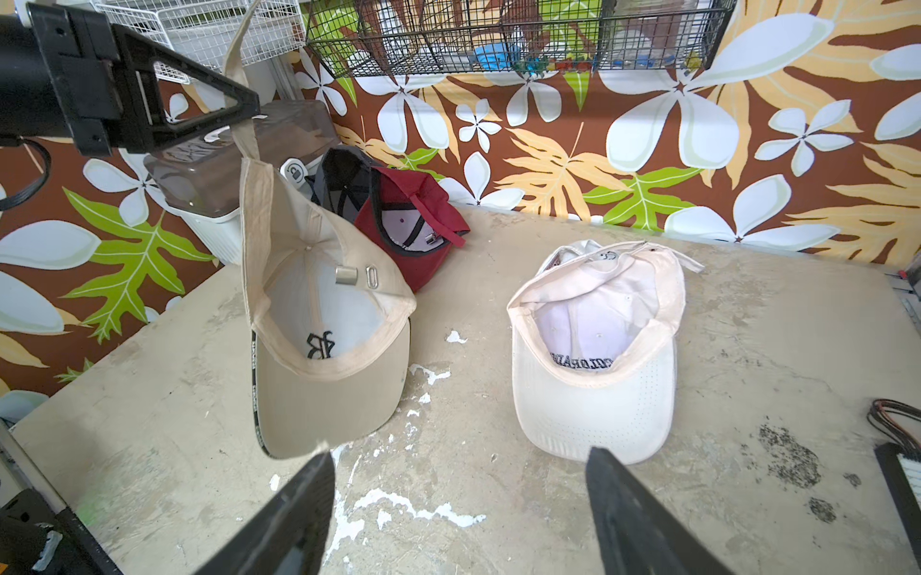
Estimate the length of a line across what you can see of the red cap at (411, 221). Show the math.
Actual size ≈ 19.1 cm
Edge pixels: (377, 182), (444, 258)
Size in pixels = √((444 − 377)² + (258 − 182)²) = 101 px
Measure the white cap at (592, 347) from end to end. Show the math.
Actual size ≈ 25.2 cm
Edge pixels: (570, 458), (613, 244)
Size in pixels = √((613 − 570)² + (458 − 244)²) = 218 px
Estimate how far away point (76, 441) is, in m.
0.447
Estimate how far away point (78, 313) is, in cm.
55.6
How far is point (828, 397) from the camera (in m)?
0.360
